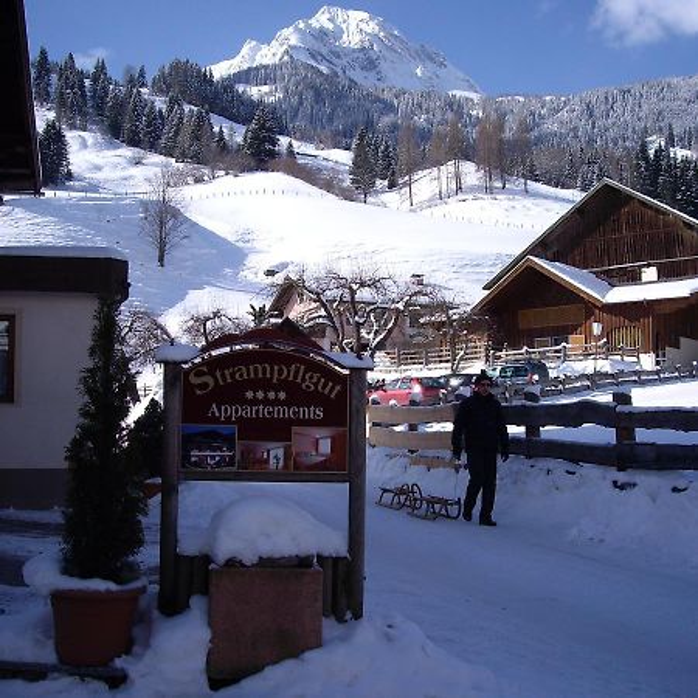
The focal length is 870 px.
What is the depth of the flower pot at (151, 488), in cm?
1059.8
